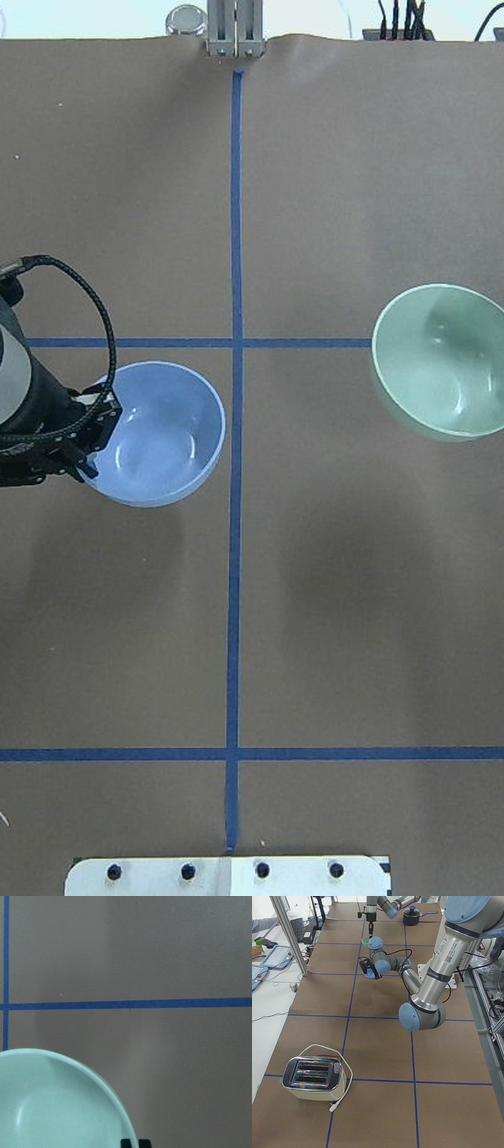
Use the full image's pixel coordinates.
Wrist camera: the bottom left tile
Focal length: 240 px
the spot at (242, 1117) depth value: 272 millimetres
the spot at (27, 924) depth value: 358 millimetres
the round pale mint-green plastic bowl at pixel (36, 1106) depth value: 188 millimetres
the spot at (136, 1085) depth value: 306 millimetres
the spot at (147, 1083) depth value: 302 millimetres
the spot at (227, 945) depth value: 278 millimetres
